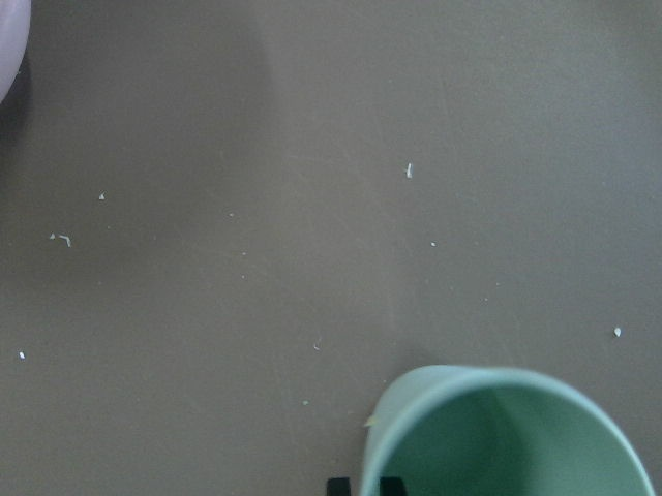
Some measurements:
Distance of point (605,336) from the lens?
Answer:
roughly 20.7 cm
For this image, determine the depth of point (633,447).
Answer:
roughly 19.9 cm
How far is point (463,82) from me, looking through this camera?
Answer:
roughly 23.2 cm
